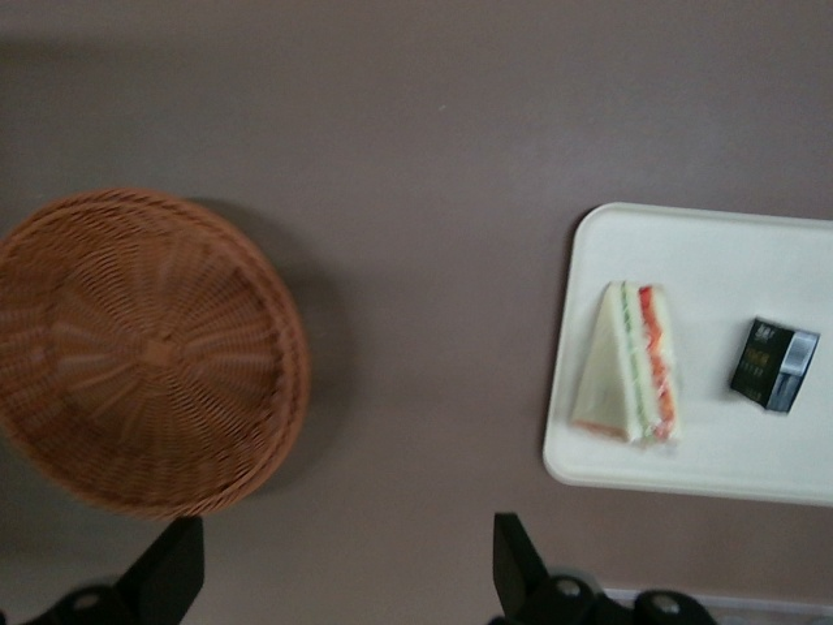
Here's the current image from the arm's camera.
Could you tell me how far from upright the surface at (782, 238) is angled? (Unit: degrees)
89
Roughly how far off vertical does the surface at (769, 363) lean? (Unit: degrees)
2
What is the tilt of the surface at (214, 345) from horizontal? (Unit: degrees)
4
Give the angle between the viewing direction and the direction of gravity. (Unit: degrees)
11
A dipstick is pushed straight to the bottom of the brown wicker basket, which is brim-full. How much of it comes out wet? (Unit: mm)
47
